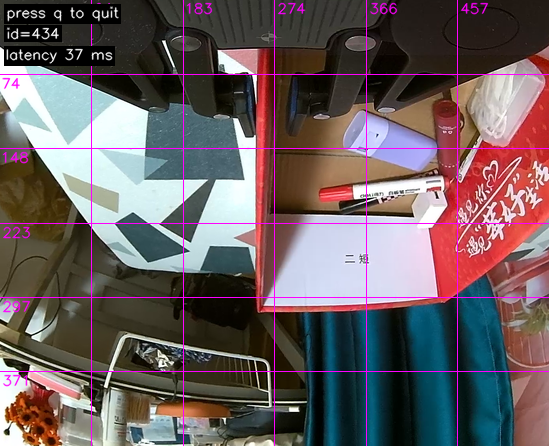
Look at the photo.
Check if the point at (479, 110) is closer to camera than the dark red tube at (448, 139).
yes
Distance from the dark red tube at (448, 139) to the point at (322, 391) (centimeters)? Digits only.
59
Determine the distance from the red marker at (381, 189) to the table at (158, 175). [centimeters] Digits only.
25
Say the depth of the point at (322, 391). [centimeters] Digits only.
59
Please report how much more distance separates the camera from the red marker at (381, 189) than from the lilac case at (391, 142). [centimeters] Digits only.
6
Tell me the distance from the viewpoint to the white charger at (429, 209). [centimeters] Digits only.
30
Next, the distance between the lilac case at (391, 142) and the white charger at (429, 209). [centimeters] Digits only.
11
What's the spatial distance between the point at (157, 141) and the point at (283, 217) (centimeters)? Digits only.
17
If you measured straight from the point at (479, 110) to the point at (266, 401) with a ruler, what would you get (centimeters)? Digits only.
65
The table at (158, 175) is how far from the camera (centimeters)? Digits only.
32
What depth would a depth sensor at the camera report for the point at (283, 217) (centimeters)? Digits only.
35
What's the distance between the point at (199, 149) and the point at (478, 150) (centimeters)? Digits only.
28
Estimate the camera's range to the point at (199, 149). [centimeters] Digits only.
29
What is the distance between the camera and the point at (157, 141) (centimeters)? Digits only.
28
